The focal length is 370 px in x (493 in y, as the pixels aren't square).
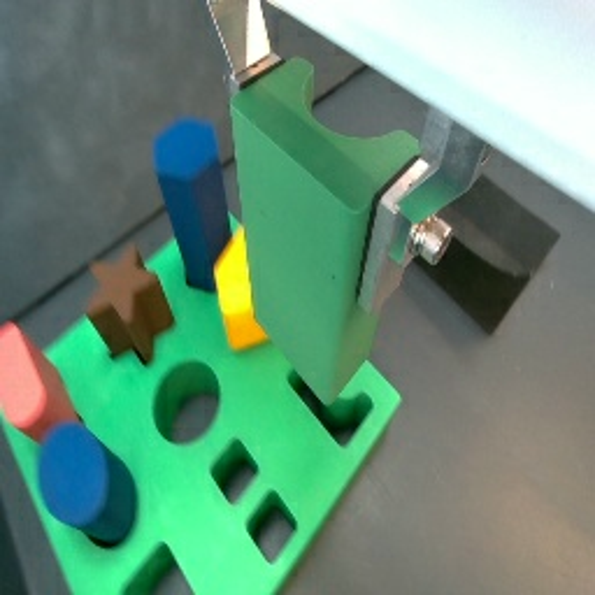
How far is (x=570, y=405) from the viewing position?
1.079 ft

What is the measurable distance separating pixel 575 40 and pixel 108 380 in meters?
0.31

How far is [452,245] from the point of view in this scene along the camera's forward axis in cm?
34.9

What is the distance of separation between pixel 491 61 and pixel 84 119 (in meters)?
0.43

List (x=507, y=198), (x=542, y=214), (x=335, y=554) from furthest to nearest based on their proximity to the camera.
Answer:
1. (x=542, y=214)
2. (x=507, y=198)
3. (x=335, y=554)

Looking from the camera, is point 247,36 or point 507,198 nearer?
point 247,36

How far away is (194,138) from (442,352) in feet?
0.88

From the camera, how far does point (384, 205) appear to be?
0.11 metres

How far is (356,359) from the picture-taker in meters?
0.20

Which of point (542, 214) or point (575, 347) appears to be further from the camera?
point (542, 214)

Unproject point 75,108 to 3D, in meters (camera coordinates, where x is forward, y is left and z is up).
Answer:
(0.381, 0.227, 0.153)

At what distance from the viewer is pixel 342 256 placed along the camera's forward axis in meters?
0.13

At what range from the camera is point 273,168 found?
13.5 centimetres

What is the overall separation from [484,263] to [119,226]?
38.2cm

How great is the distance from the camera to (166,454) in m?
0.27

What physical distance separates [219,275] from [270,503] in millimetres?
134

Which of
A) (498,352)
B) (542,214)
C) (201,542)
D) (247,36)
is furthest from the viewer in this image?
(542,214)

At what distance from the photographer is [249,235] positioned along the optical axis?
0.18m

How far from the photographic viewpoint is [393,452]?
0.31 metres

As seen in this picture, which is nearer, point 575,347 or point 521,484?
point 521,484

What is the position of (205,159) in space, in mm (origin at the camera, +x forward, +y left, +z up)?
(252, 59, 73)

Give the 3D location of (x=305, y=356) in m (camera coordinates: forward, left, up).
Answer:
(0.192, -0.008, -0.022)

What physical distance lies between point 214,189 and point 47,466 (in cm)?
17.1
